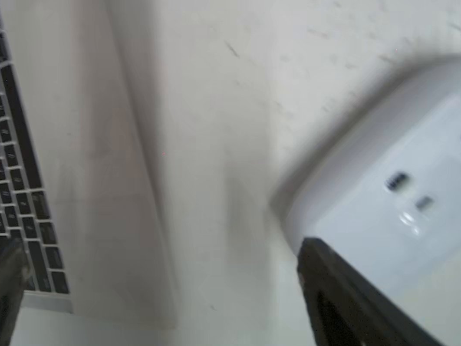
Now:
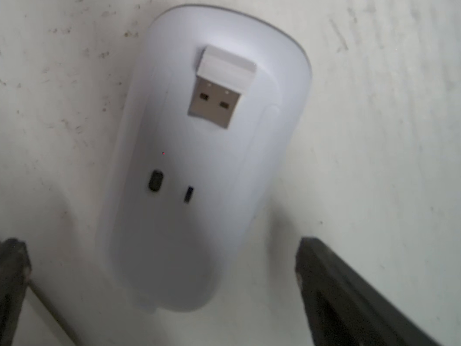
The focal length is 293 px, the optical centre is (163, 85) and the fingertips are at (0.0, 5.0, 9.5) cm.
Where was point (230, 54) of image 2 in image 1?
out of view
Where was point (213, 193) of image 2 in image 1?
[450, 211]
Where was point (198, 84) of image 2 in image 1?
out of view
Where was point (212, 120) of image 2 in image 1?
out of view
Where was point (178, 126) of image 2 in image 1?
[447, 146]
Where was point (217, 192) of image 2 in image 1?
[454, 211]
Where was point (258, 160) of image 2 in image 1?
out of view
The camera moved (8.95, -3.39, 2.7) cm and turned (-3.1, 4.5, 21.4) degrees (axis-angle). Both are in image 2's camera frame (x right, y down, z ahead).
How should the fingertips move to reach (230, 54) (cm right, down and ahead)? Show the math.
Match in image 1: out of view, so can't triangulate
Depth by eye ≈ 8.4 cm
Right of the camera = (x − centre x) × depth / focal length = (230 − 163) × 8.4 / 293 = 1.9 cm
Down from the camera = (y − centre y) × depth / focal length = (54 − 85) × 8.4 / 293 = -0.9 cm
From the fingertips = (right, down, depth) − fingertips = (1.9, -0.9, 8.4) − (0.0, 5.0, 9.5) = (1.9, -5.9, -1.1) cm
Would the fingertips close on that exact spot? no
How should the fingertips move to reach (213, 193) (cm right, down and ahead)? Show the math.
Match in image 1: (450, 211)
Lens distortion: small
Without the rotation = (450, 211) rotated by (3.1, -4.5, -21.4) degrees = (426, 86)
Shift in x = 426 − 213 = 213 px
Pixels from centre = 426 − 163 = 263 px
Depth = (focal length × move right − pixels from centre × move ahead) / shift = (293 × 8.95 − 263 × 2.7) / 213 = (2622.35 − 710.1) / 213 = 1912.25 / 213 = 9.0 cm
Right of the camera ≈ 1.5 cm
Down from the camera ≈ 3.1 cm
From the fingertips = (right, down, depth) − fingertips = (1.5, 3.1, 9.0) − (0.0, 5.0, 9.5) = (1.5, -1.9, -0.5) cm
Would the fingertips close on that exact spot? no
